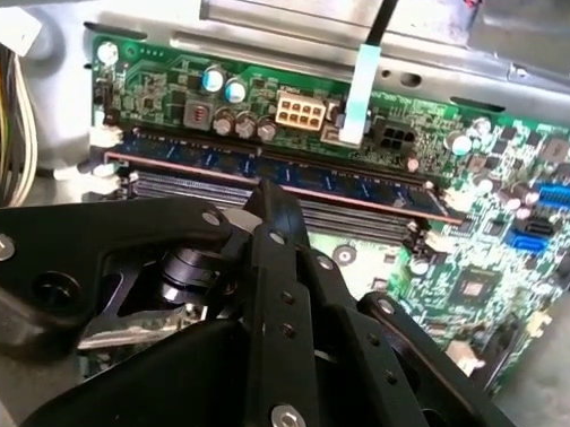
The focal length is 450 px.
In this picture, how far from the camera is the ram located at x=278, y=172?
I'd say 0.176m.
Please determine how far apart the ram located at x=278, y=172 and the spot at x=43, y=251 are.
Close to 0.113m.
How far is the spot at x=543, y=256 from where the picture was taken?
0.232m.
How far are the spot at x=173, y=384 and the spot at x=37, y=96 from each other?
Best guess: 0.171m.
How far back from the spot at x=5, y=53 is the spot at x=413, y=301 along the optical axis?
Roughly 0.070m farther from the camera.
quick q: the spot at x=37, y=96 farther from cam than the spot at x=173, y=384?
Yes.
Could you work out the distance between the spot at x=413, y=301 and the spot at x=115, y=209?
About 0.186m apart.
